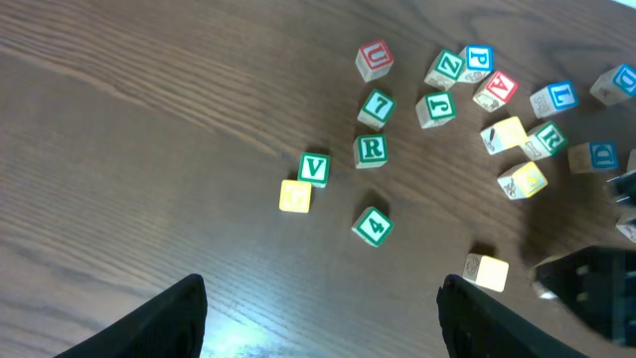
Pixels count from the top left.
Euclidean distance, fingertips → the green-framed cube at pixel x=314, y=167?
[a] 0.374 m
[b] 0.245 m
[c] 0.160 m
b
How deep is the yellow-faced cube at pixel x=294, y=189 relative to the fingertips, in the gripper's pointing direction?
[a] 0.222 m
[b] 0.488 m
a
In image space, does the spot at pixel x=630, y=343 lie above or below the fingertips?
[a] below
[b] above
a
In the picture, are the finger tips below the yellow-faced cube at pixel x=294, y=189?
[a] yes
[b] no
a
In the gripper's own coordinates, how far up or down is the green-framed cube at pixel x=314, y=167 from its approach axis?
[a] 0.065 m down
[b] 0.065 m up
a
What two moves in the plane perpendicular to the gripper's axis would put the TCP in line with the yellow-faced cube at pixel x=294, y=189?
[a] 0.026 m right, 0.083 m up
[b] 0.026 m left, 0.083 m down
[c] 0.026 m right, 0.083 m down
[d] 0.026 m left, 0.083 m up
b
